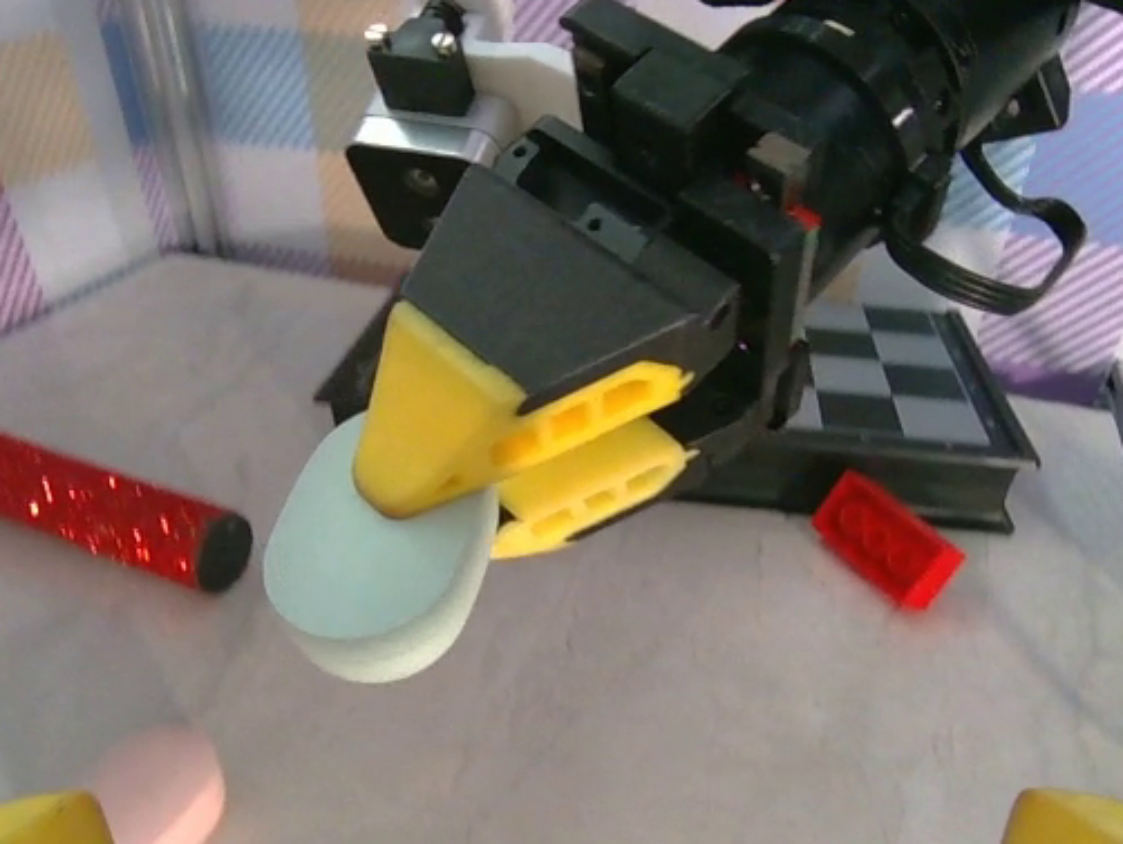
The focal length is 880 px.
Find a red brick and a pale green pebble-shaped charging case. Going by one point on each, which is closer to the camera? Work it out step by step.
Red brick: at (886, 540), depth ≈ 39.6 cm
Pale green pebble-shaped charging case: at (372, 580), depth ≈ 16.5 cm
Comparison: 16.5 < 39.6
Closer to the camera: pale green pebble-shaped charging case
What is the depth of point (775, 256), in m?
0.158
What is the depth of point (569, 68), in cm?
20.5
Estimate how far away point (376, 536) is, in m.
0.170
